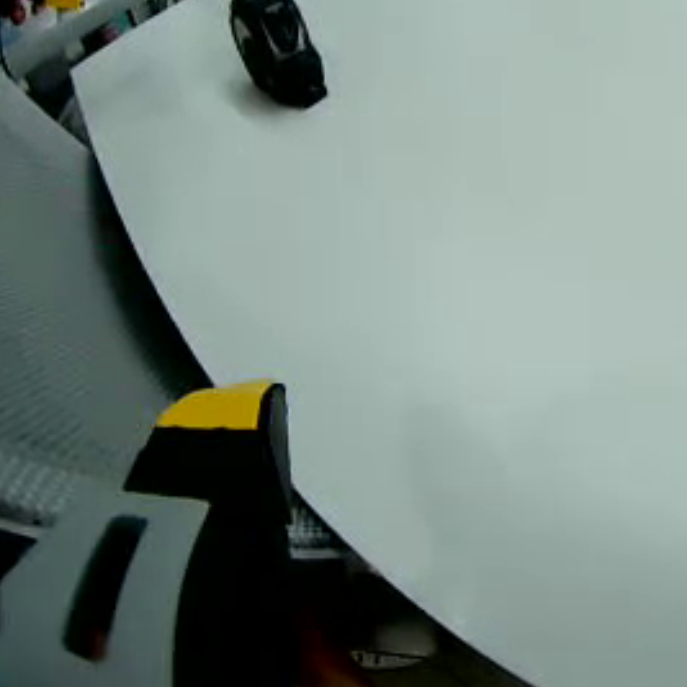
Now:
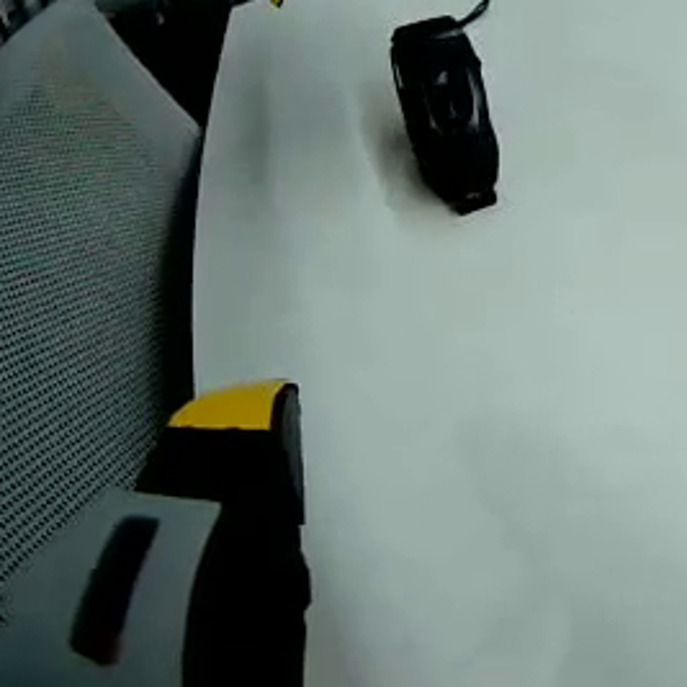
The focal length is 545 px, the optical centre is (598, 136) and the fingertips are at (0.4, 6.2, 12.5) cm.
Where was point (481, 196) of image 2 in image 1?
[318, 89]
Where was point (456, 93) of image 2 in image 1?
[287, 20]
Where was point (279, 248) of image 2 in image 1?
[179, 183]
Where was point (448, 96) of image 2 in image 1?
[282, 22]
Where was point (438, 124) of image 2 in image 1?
[279, 49]
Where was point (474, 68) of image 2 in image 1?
[294, 8]
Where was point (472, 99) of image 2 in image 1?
[297, 27]
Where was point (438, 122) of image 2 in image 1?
[278, 46]
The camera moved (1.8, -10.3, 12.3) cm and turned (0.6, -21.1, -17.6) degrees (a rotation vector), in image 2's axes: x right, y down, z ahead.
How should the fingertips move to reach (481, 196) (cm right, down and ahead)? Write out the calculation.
In image 1: (318, 89)
Lens distortion: too large to triangulate
Depth by eye ≈ 29.9 cm
Right of the camera ≈ -6.6 cm
Down from the camera ≈ 3.4 cm
From the fingertips = (right, down, depth) − fingertips = (-6.6, 3.4, 29.9) − (0.4, 6.2, 12.5) = (-7.0, -2.8, 17.4) cm
Is that point where the fingertips would close? no
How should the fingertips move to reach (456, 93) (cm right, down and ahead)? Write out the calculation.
In image 1: (287, 20)
Lens distortion: too large to triangulate
Depth by eye ≈ 28.4 cm
Right of the camera ≈ -7.6 cm
Down from the camera ≈ -2.3 cm
From the fingertips = (right, down, depth) − fingertips = (-7.6, -2.3, 28.4) − (0.4, 6.2, 12.5) = (-8.0, -8.5, 15.9) cm
Is that point where the fingertips would close? no
